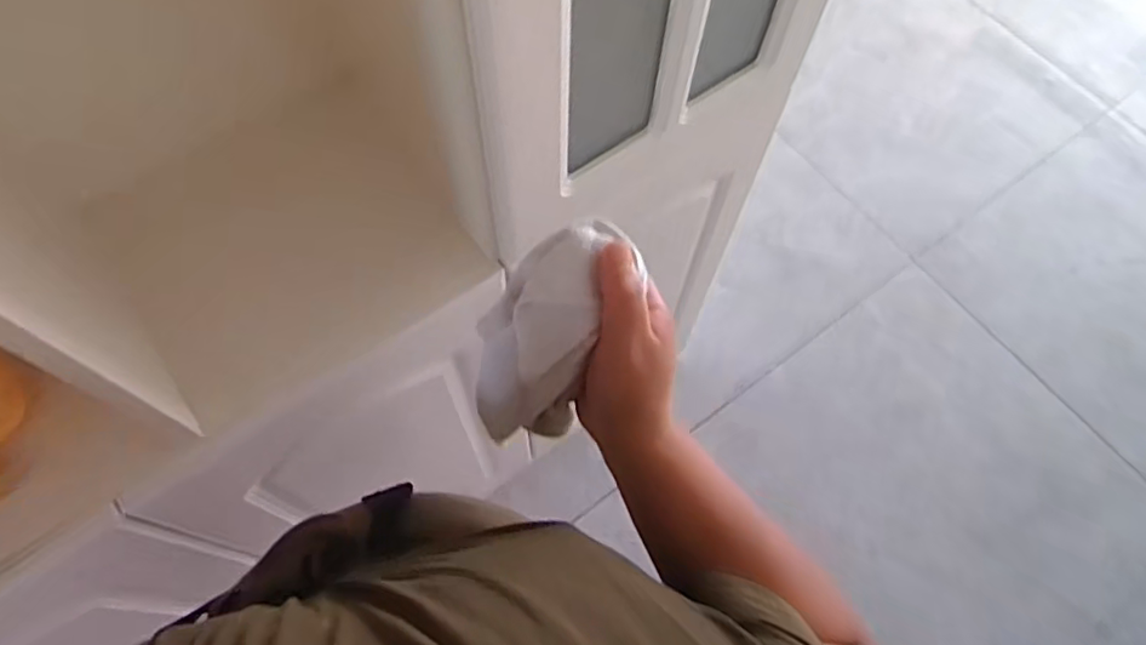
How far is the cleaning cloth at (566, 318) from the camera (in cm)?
45.8
